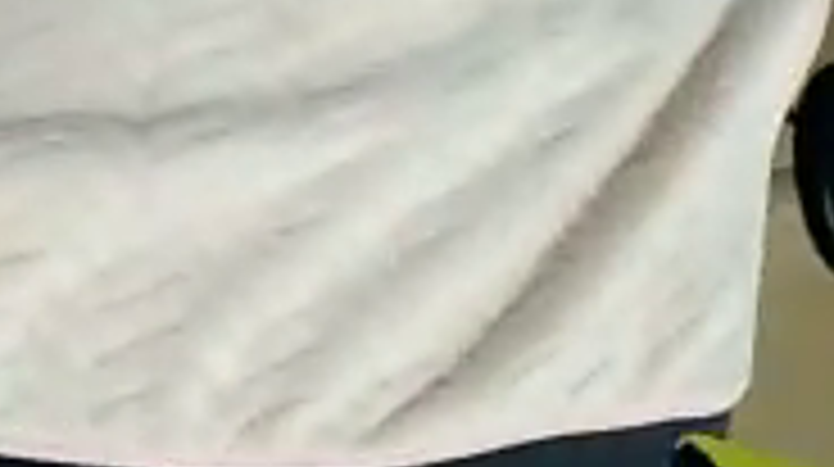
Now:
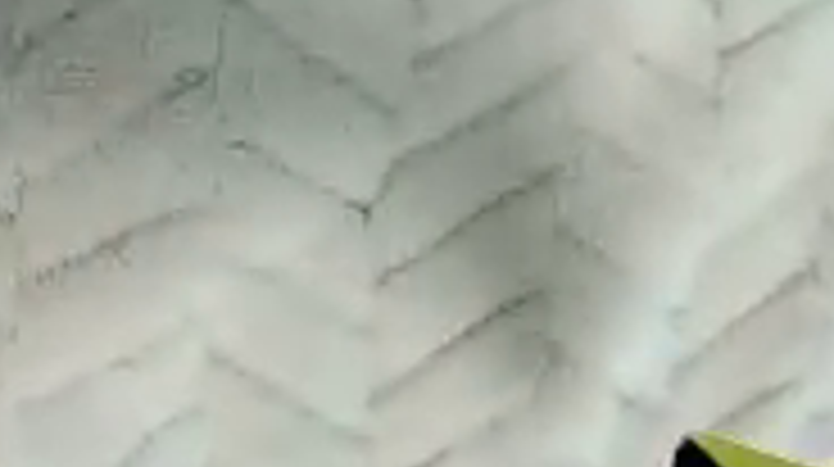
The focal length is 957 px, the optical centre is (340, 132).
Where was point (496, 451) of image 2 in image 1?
[148, 405]
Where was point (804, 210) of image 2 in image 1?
[314, 317]
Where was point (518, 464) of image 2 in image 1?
[158, 415]
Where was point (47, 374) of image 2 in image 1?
out of view
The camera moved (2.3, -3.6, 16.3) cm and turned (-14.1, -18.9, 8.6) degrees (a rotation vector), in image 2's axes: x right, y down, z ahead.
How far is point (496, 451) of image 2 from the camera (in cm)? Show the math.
Same point in image 1: (148, 405)
Lens distortion: too large to triangulate
Estimated depth ≈ 14.0 cm
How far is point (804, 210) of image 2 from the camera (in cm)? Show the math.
Same point in image 1: (314, 317)
Lens distortion: too large to triangulate
Estimated depth ≈ 14.5 cm
